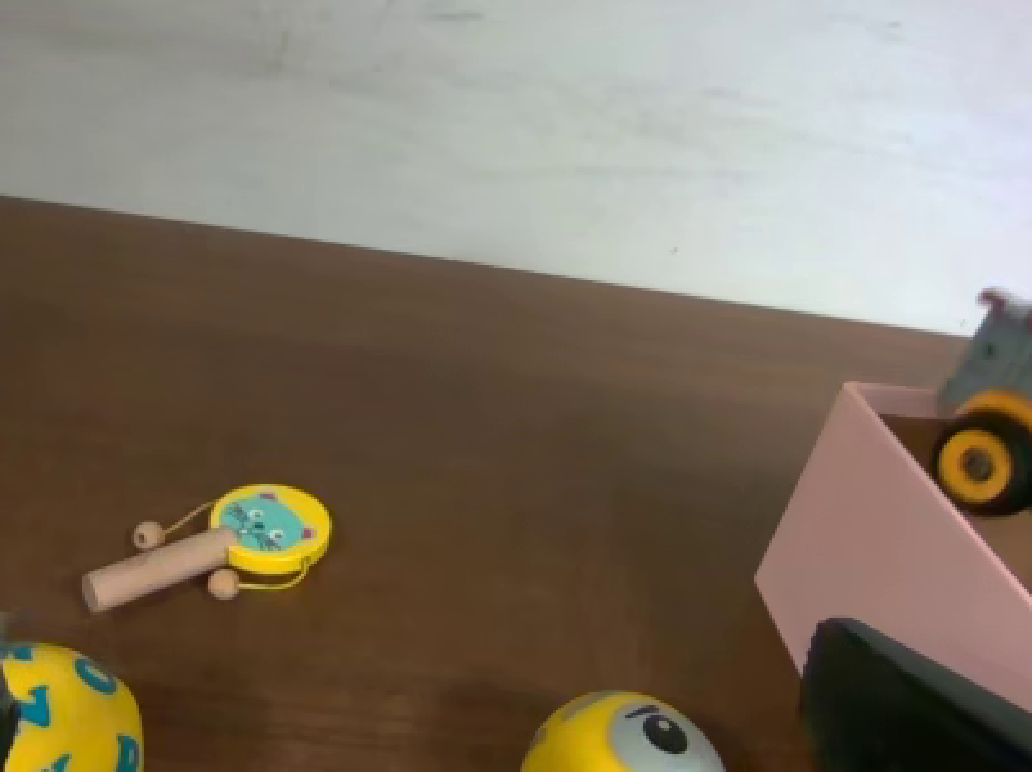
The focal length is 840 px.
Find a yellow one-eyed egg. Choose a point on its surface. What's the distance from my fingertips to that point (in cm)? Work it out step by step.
Where the fingertips would meet: pixel (407, 668), depth ≈ 9.5 cm
Yellow one-eyed egg: pixel (621, 770), depth ≈ 21.6 cm
Ahead = object depth - fingertip depth = 21.6 - 9.5 = 12.1 cm
Right of the fingertips ≈ 5.4 cm
Down from the fingertips ≈ 7.0 cm
Total distance = sqrt(ahead^2 + right^2 + down^2) = sqrt(12.1^2 + 5.4^2 + 7.0^2) = 15.0 cm
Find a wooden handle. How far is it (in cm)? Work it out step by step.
Location: (150, 572)
Edge pixels: (86, 595), (235, 539)
Size in pixels = sqrt((235 - 86)^2 + (595 - 539)^2) = 159 px
Actual size ≈ 5.8 cm
Distance from the camera = focal length * actual size / size in pixels = 840 * 5.8 / 159 = 30.6 cm
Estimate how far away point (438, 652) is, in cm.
31.1
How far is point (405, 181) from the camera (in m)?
0.598
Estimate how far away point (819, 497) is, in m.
0.324
